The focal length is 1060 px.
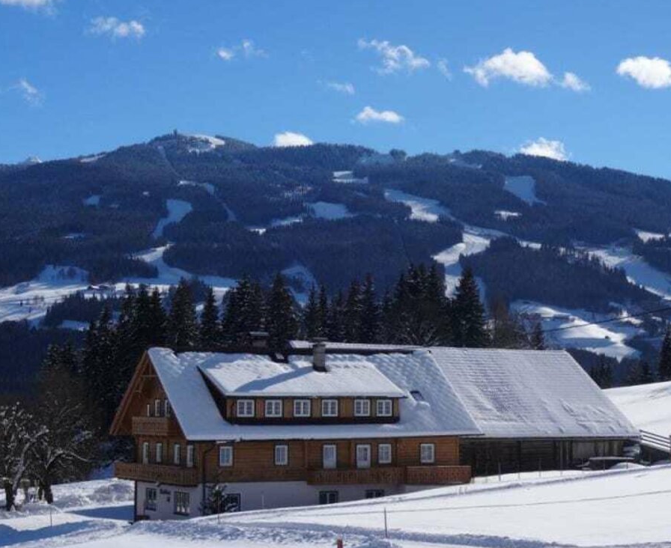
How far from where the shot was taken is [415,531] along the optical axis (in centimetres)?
3490

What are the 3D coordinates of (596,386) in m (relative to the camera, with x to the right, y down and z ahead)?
(17.83, 7.71, 72.80)

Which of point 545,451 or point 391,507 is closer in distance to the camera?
point 391,507

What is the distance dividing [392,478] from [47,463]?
22.8 meters

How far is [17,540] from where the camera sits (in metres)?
42.4

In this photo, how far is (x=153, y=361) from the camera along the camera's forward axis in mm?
57778

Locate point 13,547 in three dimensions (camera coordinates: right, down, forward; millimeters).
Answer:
(-11366, 9657, 37149)

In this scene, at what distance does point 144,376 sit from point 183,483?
8.44 metres

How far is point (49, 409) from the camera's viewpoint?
238ft

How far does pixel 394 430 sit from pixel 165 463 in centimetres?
1270

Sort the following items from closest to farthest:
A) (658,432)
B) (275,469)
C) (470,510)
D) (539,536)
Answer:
1. (539,536)
2. (470,510)
3. (275,469)
4. (658,432)

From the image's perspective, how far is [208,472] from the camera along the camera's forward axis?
175 ft

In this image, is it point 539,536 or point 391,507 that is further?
point 391,507

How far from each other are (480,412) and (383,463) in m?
8.68

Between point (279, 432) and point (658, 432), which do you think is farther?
point (658, 432)

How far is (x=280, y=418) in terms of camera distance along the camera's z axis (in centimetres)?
5695

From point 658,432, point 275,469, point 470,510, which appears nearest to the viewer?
point 470,510

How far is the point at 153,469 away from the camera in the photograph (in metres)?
56.3

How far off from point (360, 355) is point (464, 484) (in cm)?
1195

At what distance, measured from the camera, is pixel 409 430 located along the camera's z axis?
59430 millimetres

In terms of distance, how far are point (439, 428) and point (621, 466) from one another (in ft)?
37.7

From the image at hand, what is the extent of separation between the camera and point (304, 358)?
6291 cm

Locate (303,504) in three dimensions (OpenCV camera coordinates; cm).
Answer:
(-168, 1222, 5600)
